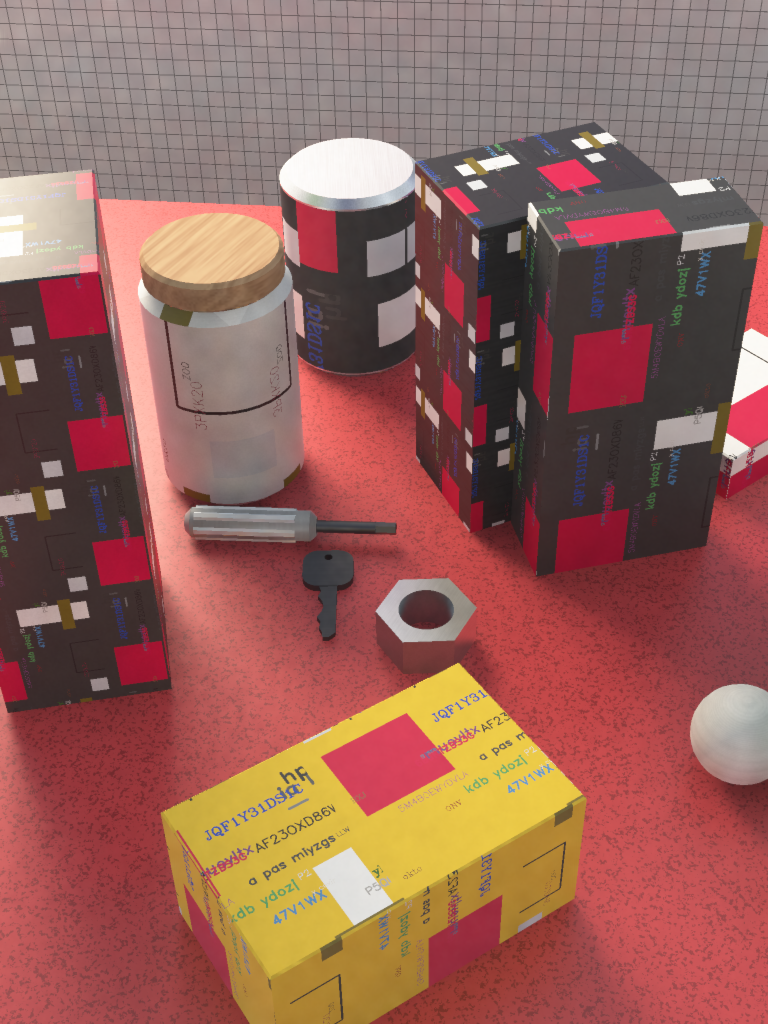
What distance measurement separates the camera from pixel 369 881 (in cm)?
47.2

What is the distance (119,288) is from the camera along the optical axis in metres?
0.86

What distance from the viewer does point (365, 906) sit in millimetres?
465

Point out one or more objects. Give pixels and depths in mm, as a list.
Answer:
- jar (222, 356): 646 mm
- box (628, 369): 600 mm

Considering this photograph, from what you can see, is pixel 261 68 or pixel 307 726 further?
pixel 261 68

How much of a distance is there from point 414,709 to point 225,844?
0.09m

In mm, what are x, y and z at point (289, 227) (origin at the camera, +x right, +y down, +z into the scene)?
(-49, -149, 746)

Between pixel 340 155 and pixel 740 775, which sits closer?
pixel 740 775

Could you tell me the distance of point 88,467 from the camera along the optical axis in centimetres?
53.4

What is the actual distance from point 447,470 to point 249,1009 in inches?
11.45

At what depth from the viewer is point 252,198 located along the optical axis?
1.17 metres

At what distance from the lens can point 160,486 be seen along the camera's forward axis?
72.4cm

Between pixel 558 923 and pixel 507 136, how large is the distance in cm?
72.7

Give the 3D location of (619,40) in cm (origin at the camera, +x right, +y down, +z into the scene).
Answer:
(17.2, -34.5, 104.6)

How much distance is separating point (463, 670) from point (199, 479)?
0.21 meters

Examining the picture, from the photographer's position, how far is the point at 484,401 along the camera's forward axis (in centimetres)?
64.2

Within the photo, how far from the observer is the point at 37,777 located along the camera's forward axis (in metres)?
0.59

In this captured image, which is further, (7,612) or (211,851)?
(7,612)
